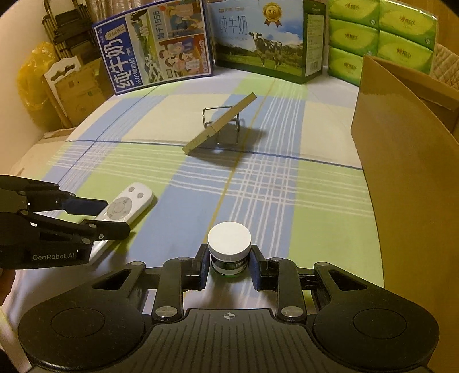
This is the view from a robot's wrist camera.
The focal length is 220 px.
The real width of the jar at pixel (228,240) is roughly 0.024 m.
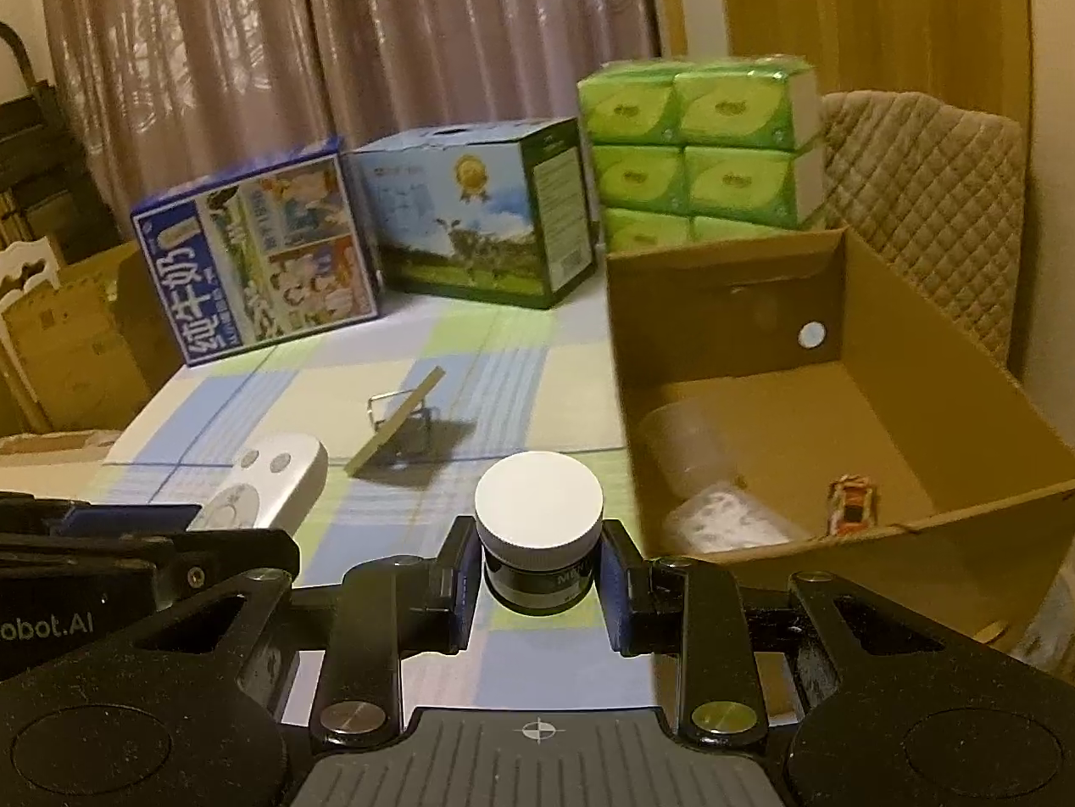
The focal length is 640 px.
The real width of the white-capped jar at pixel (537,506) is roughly 0.024 m.
